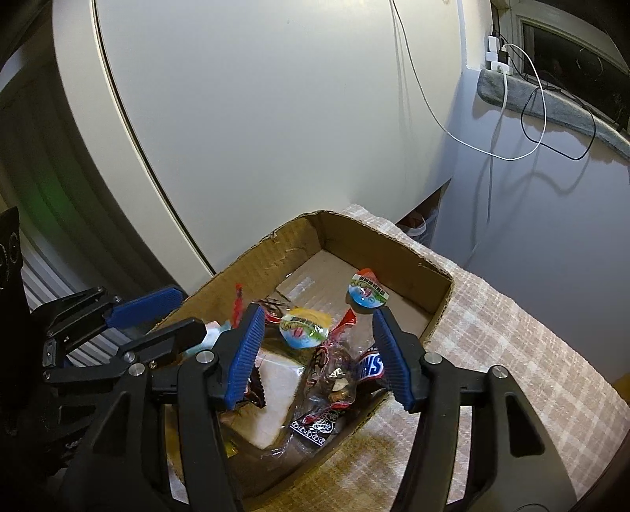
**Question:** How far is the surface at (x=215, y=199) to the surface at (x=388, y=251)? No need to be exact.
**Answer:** distance from the surface at (x=215, y=199) to the surface at (x=388, y=251) is roughly 18 centimeters

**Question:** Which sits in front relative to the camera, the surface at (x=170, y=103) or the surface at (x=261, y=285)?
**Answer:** Between the surface at (x=170, y=103) and the surface at (x=261, y=285), the lens is nearest to the surface at (x=170, y=103).

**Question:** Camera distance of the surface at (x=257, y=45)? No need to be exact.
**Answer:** Relative to the camera, the surface at (x=257, y=45) sits at a depth of 16 centimeters.

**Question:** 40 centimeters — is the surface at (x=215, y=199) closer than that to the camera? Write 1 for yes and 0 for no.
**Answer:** 1

